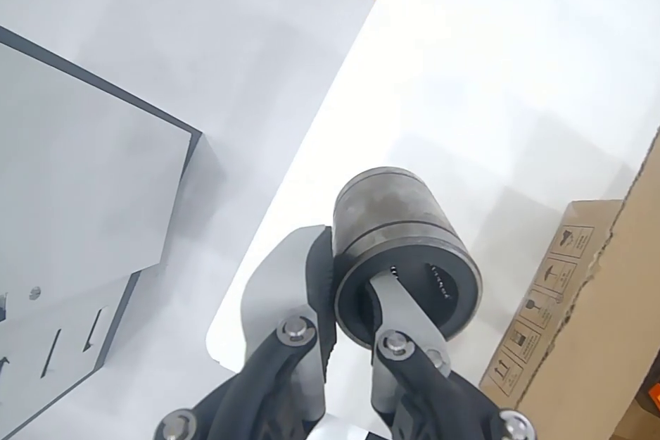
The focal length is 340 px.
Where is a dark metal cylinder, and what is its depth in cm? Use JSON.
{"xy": [388, 220], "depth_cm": 12.3}
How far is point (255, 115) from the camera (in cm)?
88.8
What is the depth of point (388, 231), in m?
0.119
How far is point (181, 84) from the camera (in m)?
0.864
